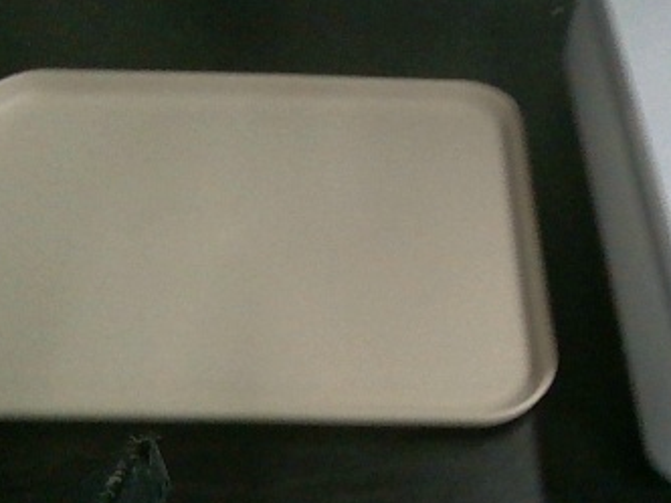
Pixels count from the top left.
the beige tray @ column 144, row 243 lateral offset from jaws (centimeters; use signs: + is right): -14.4
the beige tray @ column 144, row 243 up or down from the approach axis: down
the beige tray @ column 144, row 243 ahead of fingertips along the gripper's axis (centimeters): 28.7
